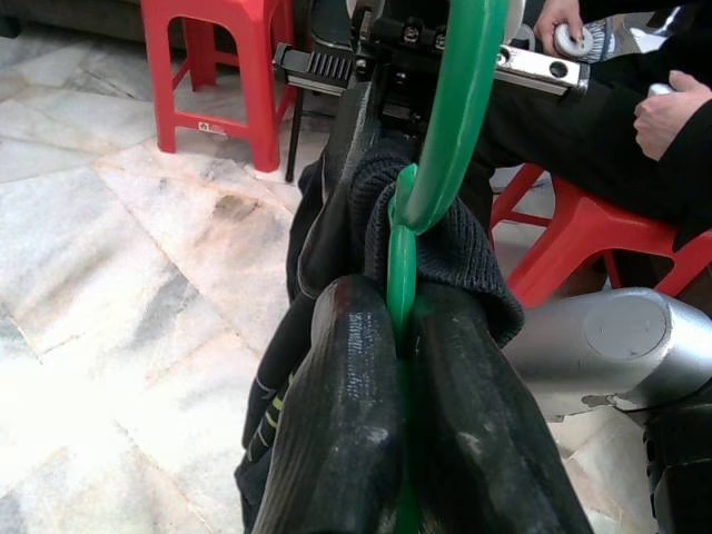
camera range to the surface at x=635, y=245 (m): 0.74
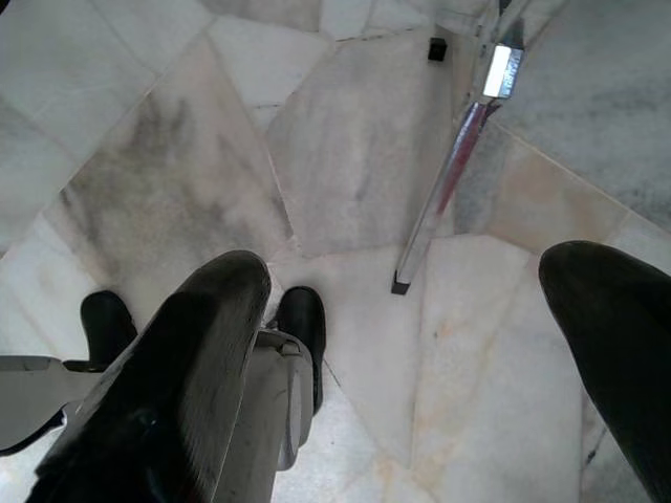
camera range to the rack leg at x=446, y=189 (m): 0.50
